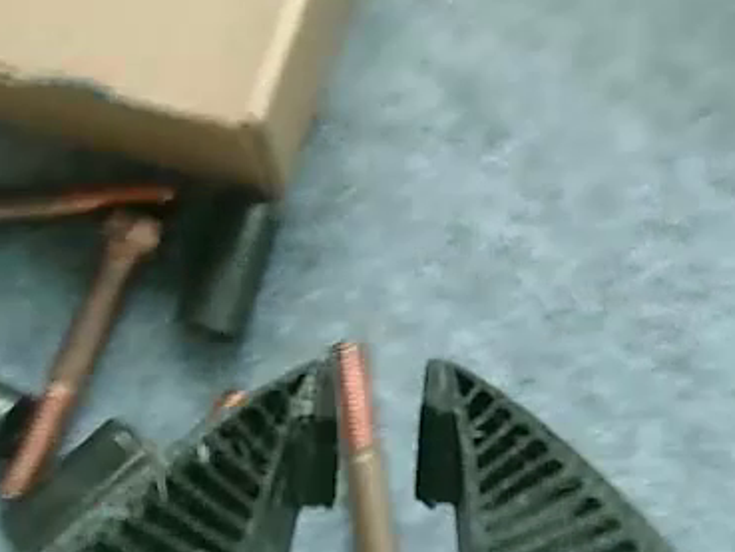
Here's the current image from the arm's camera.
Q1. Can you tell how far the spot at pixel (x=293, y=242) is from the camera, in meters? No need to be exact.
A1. Roughly 0.24 m.

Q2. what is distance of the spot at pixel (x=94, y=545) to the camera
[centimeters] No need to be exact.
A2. Its depth is about 9 cm.

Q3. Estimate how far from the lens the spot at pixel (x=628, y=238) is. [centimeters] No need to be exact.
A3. The spot at pixel (x=628, y=238) sits about 24 cm away.

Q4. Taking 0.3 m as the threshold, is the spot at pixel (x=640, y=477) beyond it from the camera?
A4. No.

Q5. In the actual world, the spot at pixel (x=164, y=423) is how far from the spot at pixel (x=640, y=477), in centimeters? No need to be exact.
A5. 12 cm

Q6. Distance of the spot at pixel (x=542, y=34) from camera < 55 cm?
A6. Yes.

